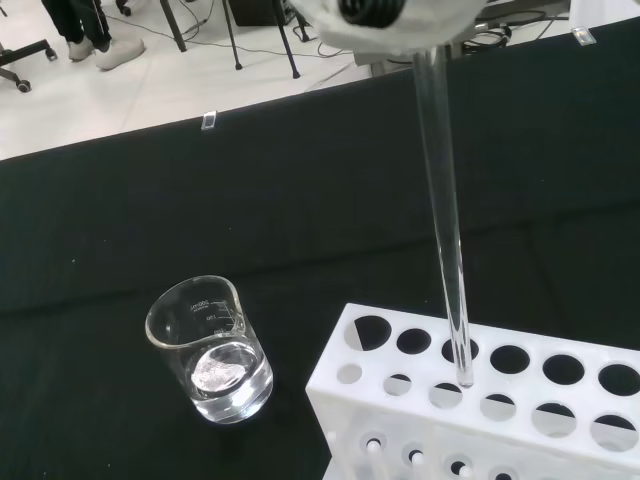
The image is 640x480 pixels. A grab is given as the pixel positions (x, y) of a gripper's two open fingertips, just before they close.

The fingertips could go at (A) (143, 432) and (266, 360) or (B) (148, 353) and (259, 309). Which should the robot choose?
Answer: B

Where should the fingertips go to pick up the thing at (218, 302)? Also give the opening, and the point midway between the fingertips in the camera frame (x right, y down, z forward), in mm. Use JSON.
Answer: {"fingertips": [[148, 368], [259, 305]], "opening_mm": 89, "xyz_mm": [-85, 69, 443]}

